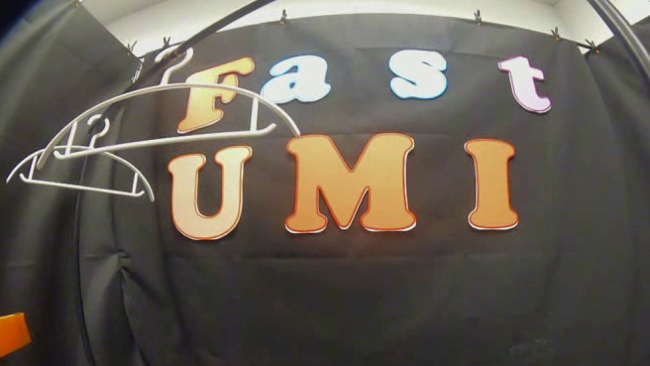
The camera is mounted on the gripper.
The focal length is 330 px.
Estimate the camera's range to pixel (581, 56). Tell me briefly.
Around 97.7 centimetres.

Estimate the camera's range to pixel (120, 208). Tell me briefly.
Around 92.4 centimetres.

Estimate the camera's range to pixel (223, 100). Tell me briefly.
Around 104.7 centimetres.

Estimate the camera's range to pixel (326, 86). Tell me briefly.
Around 103.9 centimetres.

